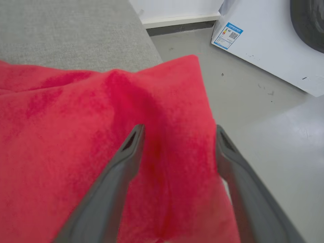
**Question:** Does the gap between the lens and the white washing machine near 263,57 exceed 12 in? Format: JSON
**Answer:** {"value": true}

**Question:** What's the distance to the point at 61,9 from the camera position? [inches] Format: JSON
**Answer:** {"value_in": 7.0}

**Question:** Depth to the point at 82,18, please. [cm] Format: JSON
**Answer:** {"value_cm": 18.0}

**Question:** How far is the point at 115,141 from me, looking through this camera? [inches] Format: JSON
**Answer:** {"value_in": 5.2}

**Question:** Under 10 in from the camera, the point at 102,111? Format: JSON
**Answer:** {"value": true}

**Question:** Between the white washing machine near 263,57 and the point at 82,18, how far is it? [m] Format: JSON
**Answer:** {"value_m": 0.813}

